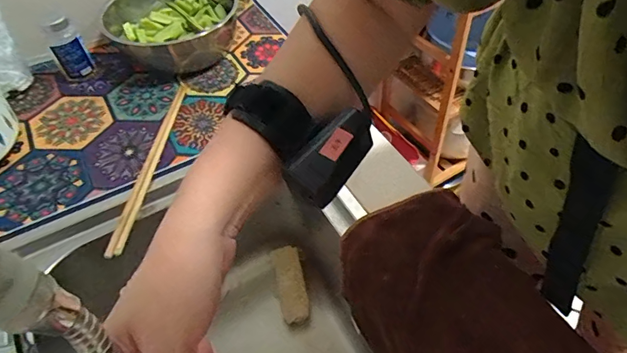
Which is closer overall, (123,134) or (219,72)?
(123,134)

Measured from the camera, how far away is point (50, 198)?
1.742ft

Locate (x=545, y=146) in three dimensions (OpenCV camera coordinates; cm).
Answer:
(20.4, -2.7, 36.0)

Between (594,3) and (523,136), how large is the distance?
0.691 feet

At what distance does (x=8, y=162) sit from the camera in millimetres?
571

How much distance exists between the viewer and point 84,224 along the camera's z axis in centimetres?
50.5

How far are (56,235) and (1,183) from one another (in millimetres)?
127

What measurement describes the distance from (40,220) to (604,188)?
1.888ft

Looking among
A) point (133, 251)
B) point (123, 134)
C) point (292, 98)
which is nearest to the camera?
point (292, 98)

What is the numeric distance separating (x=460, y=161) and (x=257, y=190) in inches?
42.26

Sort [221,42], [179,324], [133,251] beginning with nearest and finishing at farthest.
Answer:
[179,324]
[133,251]
[221,42]

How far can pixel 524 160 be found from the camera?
39.0cm

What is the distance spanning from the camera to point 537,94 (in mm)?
351

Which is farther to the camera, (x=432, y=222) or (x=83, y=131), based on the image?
(x=83, y=131)

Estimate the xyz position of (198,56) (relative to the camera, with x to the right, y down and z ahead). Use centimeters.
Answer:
(-17.4, -18.5, 64.4)

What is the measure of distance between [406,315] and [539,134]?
0.211m

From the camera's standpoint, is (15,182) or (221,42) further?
(221,42)

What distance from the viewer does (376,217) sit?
1.544 feet

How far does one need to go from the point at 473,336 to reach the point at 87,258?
0.425 meters

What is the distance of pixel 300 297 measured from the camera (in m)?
0.618

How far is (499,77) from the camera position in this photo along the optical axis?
1.338 feet

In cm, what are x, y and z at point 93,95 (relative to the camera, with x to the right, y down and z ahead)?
(-32.9, -12.4, 64.4)

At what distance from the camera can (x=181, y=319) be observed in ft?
0.728
